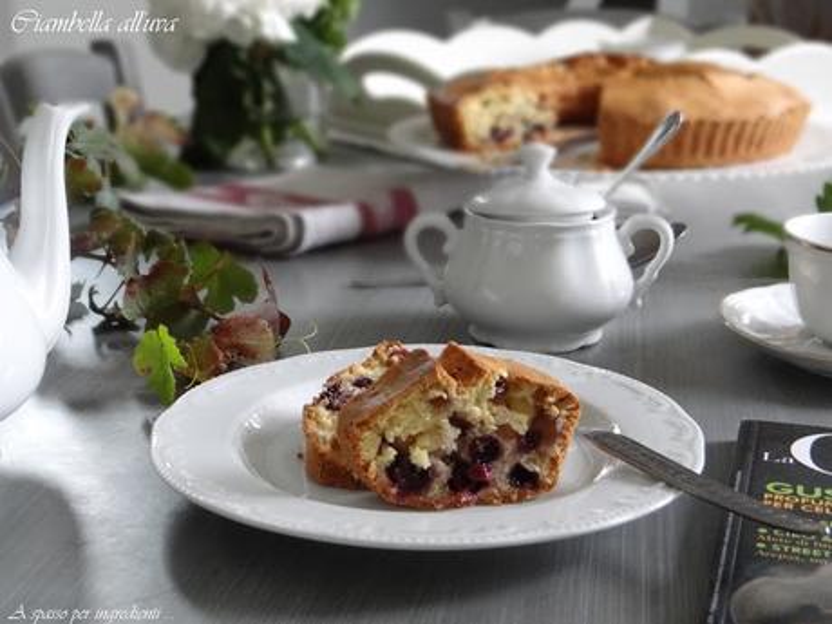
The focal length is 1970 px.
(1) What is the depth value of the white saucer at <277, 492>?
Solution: approx. 70.3 centimeters
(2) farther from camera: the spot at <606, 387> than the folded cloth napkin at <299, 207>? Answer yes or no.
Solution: no
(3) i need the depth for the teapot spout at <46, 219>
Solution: approx. 79.2 centimeters
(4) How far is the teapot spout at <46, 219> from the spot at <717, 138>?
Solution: approx. 61.2 centimeters
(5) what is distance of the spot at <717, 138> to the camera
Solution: approx. 129.1 centimeters
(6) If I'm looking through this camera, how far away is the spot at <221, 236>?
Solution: approx. 110.3 centimeters
